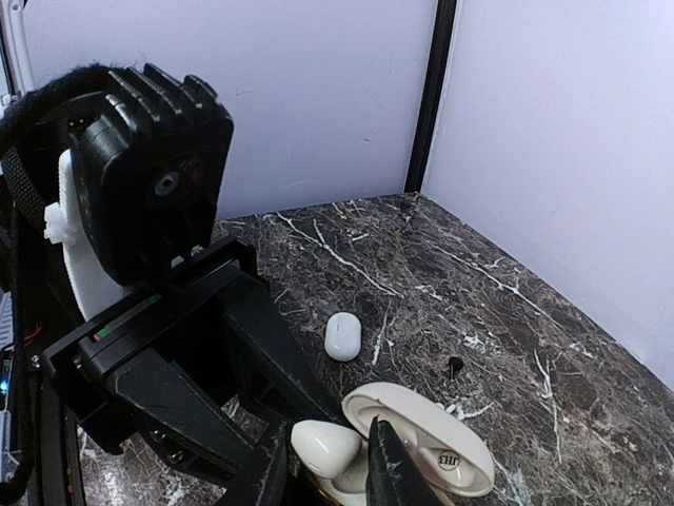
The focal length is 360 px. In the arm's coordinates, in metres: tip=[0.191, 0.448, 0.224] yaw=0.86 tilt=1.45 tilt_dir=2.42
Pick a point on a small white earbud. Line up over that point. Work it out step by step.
Small white earbud: at (326, 447)
Where the gripper would land: (328, 437)
Error right in the picture ≈ -0.001 m
Error up in the picture ≈ -0.009 m
Picture right, in the arm's axes = (cos(yaw), sin(yaw)) = (cos(0.86), sin(0.86)) = (0.652, 0.758)
Picture up, in the arm's axes = (-sin(yaw), cos(yaw)) = (-0.758, 0.652)
Move = error right · picture right + error up · picture up = -0.001 · (0.652, 0.758) + (-0.009) · (-0.758, 0.652) = (0.006, -0.007) m
Goal = tip + move = (0.191, 0.448) + (0.006, -0.007) = (0.197, 0.441) m
Distance to move = √(0.006² + (-0.007)²) = 0.009 m
Lined up already (within 0.02 m)? 0.009 < 0.02, so yes
